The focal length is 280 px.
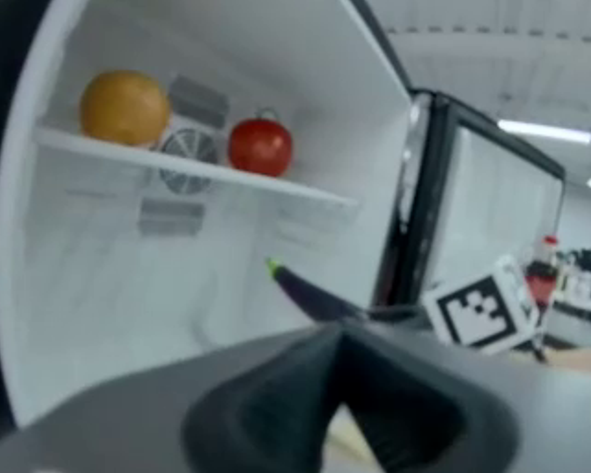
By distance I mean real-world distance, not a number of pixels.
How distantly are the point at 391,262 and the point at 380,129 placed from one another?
191 mm

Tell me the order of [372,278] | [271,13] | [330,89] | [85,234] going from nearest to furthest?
1. [271,13]
2. [85,234]
3. [330,89]
4. [372,278]

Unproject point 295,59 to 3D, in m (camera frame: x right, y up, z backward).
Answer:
(-0.005, 0.200, -0.276)

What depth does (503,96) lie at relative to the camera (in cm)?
268.2

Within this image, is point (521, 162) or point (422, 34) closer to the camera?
point (521, 162)

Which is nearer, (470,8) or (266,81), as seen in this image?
(266,81)

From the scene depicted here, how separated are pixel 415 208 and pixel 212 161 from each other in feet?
0.903

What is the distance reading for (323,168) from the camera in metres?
0.415

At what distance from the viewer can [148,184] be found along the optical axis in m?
0.309

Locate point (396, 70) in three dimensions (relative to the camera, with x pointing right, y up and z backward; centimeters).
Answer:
(11.5, 19.2, -27.0)

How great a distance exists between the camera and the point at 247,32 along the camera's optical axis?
0.236 meters

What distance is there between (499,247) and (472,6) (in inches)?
96.11

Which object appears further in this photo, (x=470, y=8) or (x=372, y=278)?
(x=470, y=8)

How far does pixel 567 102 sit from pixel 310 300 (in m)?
4.085

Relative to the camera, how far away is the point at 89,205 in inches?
10.36

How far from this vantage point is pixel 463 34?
1.845m

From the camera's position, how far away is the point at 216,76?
1.046 ft

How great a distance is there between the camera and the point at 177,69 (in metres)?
0.279

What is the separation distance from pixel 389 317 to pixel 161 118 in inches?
11.26

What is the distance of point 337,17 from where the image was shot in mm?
183

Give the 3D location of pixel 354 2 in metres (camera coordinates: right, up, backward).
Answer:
(0.043, 0.189, -0.173)

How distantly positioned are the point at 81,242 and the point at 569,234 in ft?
23.074

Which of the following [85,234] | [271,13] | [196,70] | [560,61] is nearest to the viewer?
[271,13]
